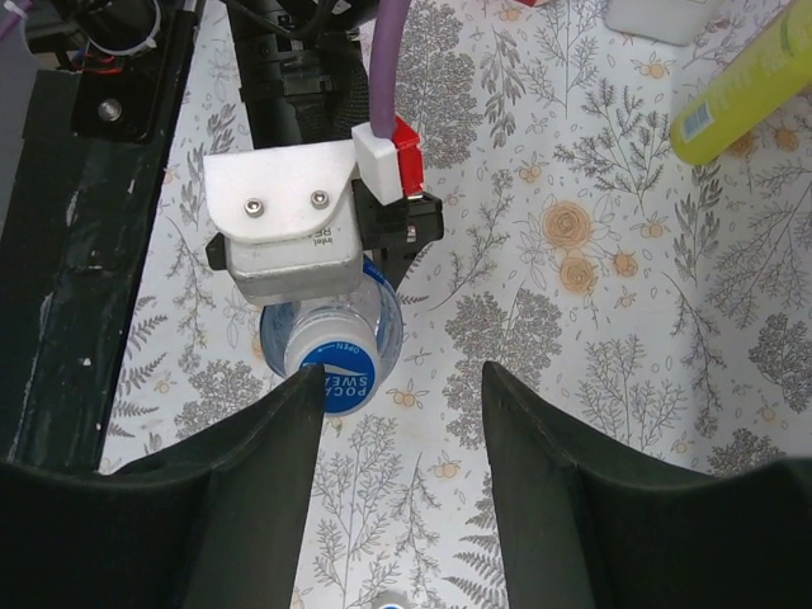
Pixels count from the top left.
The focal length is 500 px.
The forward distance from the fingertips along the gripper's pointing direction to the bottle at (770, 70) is 221 mm.
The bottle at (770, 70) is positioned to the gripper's right.
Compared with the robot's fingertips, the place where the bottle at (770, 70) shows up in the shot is higher.
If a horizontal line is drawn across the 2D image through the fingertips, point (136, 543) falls below it.
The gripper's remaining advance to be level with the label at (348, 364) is 6 mm.
